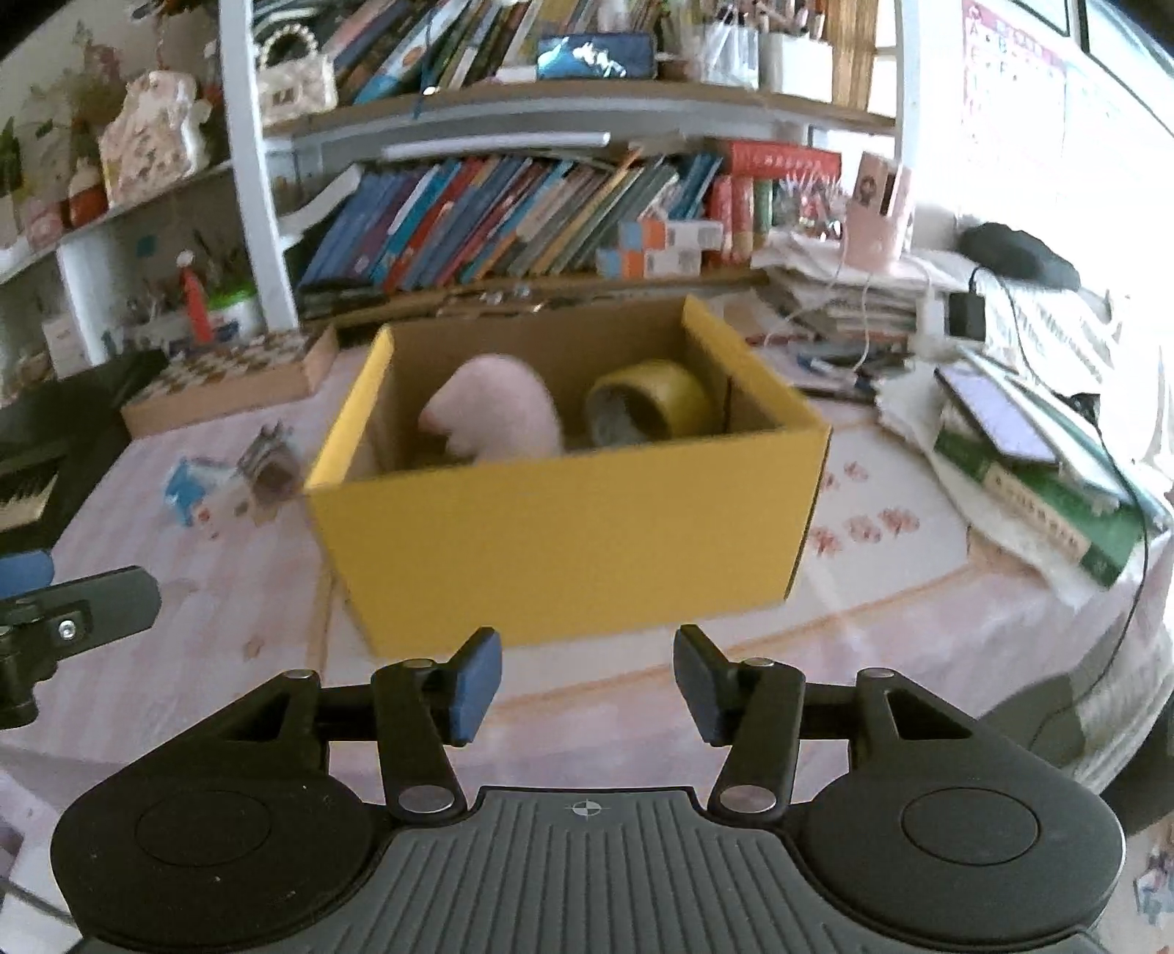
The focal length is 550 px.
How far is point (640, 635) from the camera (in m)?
0.29
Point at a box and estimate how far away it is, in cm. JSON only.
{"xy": [679, 531], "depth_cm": 25.5}
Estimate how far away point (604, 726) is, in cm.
25.3
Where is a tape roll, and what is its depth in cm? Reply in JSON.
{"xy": [637, 419], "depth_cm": 42.0}
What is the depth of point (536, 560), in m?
0.25
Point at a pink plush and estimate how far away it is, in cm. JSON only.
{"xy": [495, 409], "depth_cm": 35.1}
